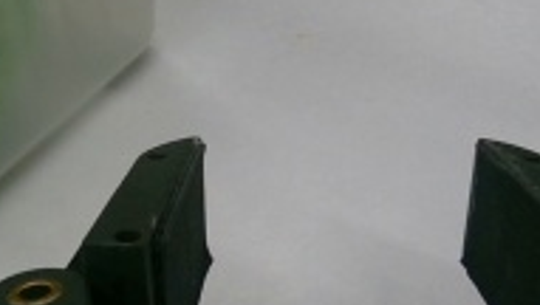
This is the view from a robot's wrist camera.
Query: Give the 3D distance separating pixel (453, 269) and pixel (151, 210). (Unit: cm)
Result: ~9.7 cm.
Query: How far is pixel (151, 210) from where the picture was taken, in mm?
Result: ~81 mm.
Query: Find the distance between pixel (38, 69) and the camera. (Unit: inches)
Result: ~6.5 in.
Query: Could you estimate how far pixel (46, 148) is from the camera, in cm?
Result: ~18.5 cm.
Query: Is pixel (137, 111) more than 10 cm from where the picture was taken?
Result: Yes.
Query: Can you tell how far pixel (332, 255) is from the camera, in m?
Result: ~0.156 m.
